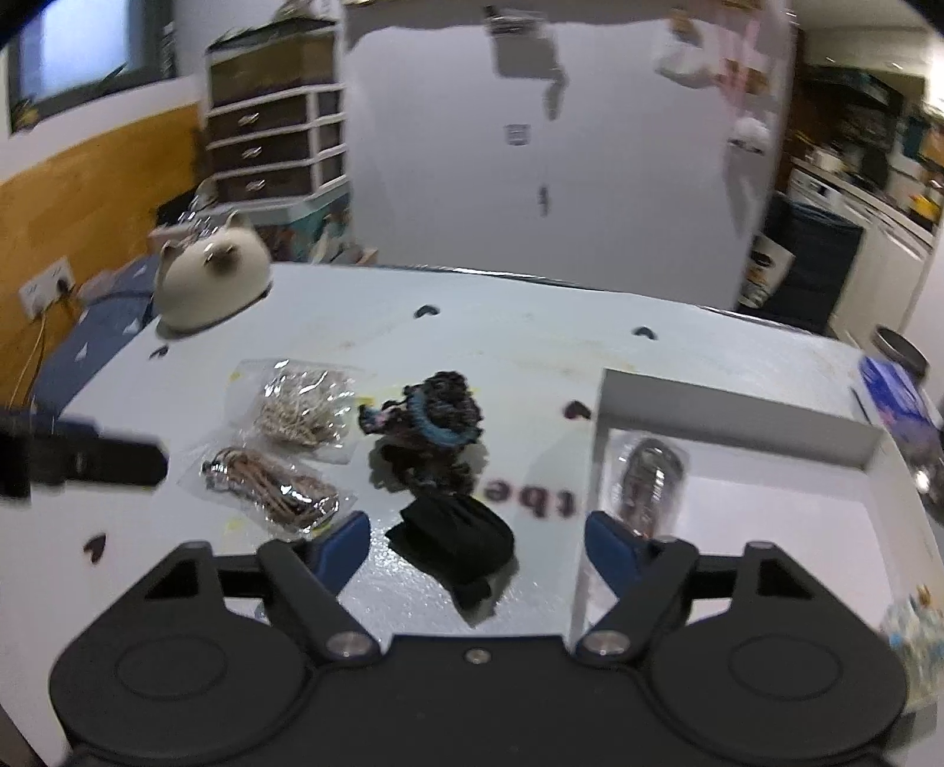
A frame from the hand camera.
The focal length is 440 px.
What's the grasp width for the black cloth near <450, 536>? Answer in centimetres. 6.8 centimetres
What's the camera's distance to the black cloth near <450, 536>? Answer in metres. 0.255 metres
